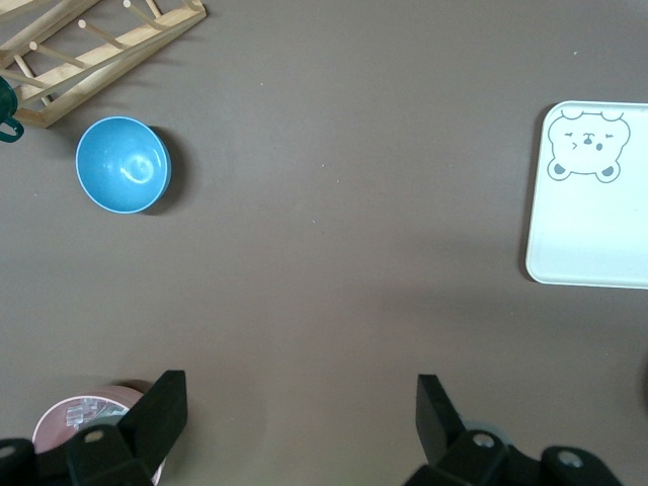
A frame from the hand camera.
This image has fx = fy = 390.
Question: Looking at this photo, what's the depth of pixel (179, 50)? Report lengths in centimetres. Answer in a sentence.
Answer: Looking through the camera, pixel (179, 50) is about 57.7 centimetres away.

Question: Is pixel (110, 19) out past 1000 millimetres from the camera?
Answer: No

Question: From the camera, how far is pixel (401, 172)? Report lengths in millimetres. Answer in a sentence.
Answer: Pixel (401, 172) lies at roughly 589 millimetres from the camera.

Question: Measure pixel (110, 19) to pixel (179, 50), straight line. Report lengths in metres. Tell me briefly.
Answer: Straight-line distance, pixel (110, 19) to pixel (179, 50): 0.111 metres.

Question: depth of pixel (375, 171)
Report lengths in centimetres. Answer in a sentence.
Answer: Looking through the camera, pixel (375, 171) is about 59.1 centimetres away.

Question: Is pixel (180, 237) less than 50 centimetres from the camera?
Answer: No

